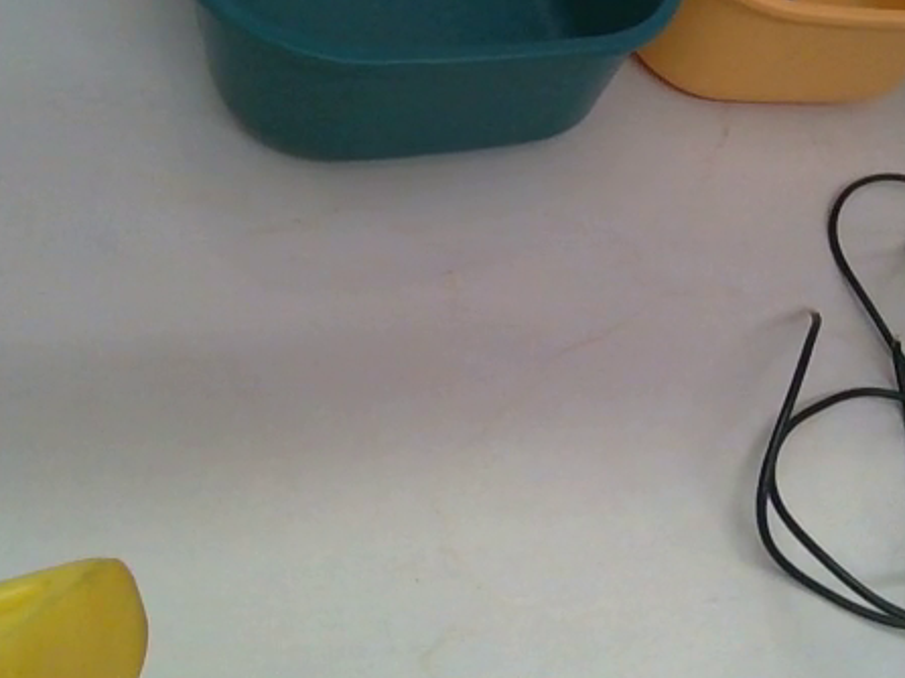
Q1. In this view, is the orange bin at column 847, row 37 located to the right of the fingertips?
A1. yes

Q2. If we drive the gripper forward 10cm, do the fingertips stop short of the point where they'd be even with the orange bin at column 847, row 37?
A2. yes

